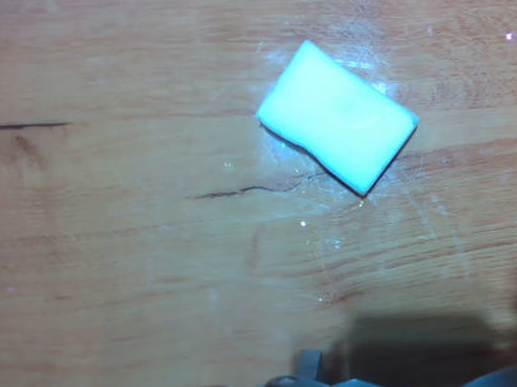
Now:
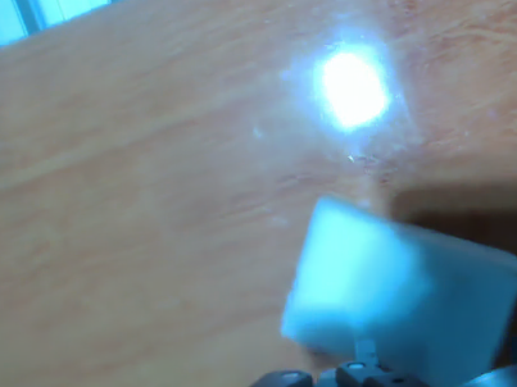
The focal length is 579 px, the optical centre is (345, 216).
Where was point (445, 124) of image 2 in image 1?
[399, 27]
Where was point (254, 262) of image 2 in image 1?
[250, 77]
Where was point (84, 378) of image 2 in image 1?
[109, 121]
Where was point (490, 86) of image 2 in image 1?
[433, 12]
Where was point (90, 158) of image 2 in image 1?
out of view
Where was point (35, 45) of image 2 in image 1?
out of view
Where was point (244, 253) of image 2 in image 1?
[245, 69]
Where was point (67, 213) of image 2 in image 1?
[137, 8]
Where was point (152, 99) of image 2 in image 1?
out of view
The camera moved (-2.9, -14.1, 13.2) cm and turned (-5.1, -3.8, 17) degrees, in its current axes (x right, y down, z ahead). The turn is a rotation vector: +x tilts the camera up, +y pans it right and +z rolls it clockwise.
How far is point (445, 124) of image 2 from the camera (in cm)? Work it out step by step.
Match in image 1: (399, 27)
Lens distortion: small
With the camera's turn undone = (399, 27) rotated by (5.1, 3.8, -17) degrees = (372, -46)
Parallax in y = -46 - 124 = -170 px
Pixels from centre = -46 - 216 = -262 px
Depth = (focal length · move down - pixels from centre · move ahead) / parallax = (579 · (-14.1) - (-262) · 13.2) / (-170) = (-8163.9 - (-3458.4)) / (-170) = -4705.5 / (-170) = 27.7 cm
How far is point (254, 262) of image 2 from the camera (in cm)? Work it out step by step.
Match in image 1: (250, 77)
Lens distortion: small
With the camera's turn undone = (250, 77) rotated by (5.1, 3.8, -17) degrees = (242, 53)
Parallax in y = 53 - 262 = -209 px
Pixels from centre = 53 - 216 = -163 px
Depth = (focal length · move down - pixels from centre · move ahead) / parallax = (579 · (-14.1) - (-163) · 13.2) / (-209) = (-8163.9 - (-2151.6)) / (-209) = -6012.3 / (-209) = 28.8 cm
